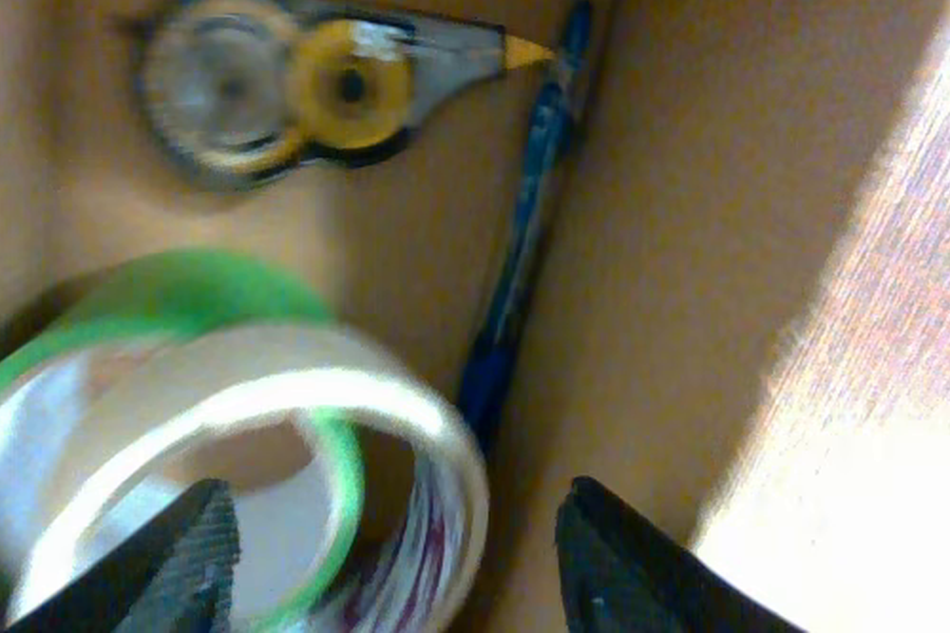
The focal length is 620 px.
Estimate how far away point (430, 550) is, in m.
0.17
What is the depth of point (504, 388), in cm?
18.2
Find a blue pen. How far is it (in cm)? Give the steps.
Position in the image: (551, 118)
Opposite edges: (473, 428), (586, 0)
Size in pixels = sqrt((586 - 473)^2 + (428 - 0)^2) = 443 px
True size: about 12.0 cm
Depth = focal length * true size / size in pixels = 620 * 12.0 / 443 = 16.8 cm
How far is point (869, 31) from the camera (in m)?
0.07
